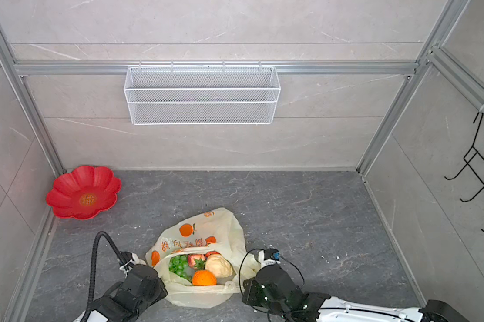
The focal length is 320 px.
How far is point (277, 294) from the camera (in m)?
0.678
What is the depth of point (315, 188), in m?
1.180
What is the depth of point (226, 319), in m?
0.870
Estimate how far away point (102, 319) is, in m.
0.587
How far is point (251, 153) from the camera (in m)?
1.211
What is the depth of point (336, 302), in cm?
60.9
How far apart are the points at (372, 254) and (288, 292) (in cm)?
49.5
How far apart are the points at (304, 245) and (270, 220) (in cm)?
13.9
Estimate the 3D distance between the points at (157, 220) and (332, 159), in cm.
72.0
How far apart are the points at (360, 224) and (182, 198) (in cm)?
62.1
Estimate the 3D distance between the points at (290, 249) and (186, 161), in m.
0.517
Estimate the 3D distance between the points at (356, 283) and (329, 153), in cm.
49.8
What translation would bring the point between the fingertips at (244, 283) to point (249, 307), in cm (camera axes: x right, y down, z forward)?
1.5, 7.2, 1.1
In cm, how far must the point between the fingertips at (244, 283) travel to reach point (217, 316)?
11.8
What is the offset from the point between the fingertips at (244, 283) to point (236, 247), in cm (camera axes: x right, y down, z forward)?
-2.7, -10.7, -5.0
